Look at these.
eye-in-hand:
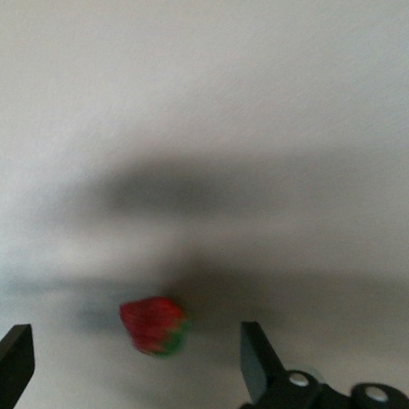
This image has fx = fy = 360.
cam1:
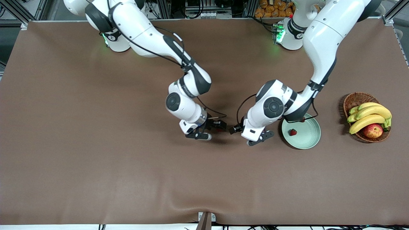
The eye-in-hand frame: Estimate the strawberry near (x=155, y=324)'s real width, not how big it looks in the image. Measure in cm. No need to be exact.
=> 4
